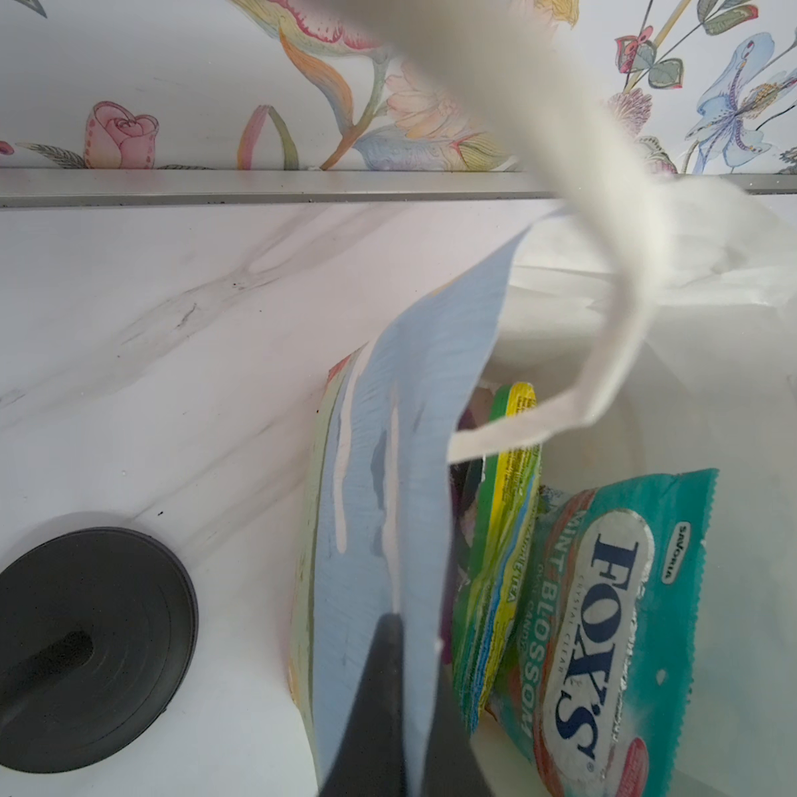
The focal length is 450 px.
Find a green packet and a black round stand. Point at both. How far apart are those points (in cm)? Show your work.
Green packet: at (590, 695), depth ≈ 16.6 cm
Black round stand: at (97, 582), depth ≈ 25.2 cm
Difference in the image plane ≈ 24.2 cm
Depth difference = 25.2 − 16.6 = 8.6 cm
Straight-line distance = √(difference in the image plane² + depth difference²) = √(24.2² + 8.6²) = 25.7 cm
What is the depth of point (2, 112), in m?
0.288
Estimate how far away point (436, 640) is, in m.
0.074
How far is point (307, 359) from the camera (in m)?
0.336
